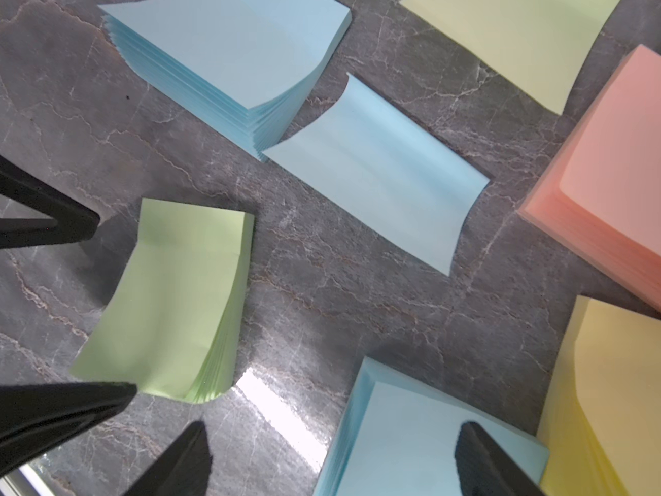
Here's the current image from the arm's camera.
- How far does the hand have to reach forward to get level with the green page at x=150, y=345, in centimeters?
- 5.4 cm.
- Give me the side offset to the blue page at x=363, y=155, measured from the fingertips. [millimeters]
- That's 14 mm to the right.
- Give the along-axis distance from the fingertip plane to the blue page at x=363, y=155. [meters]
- That'd be 0.094 m.
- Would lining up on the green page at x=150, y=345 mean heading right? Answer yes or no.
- No
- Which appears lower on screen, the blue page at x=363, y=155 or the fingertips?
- The fingertips are lower in the image.
